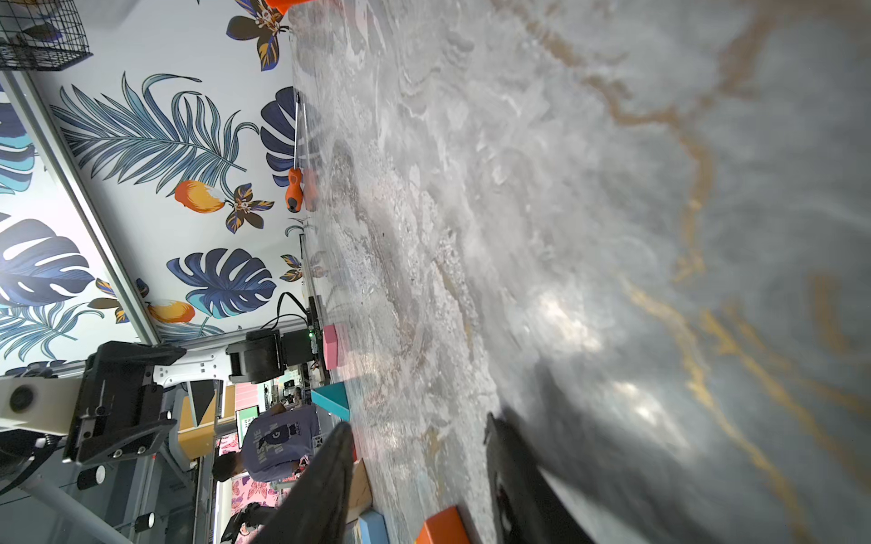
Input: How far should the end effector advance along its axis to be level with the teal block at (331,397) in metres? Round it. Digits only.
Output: 0.21
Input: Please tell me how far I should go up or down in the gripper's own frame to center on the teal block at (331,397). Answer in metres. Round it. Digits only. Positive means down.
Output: 0.22
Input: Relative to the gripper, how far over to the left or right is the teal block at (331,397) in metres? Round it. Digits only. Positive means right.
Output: -0.12
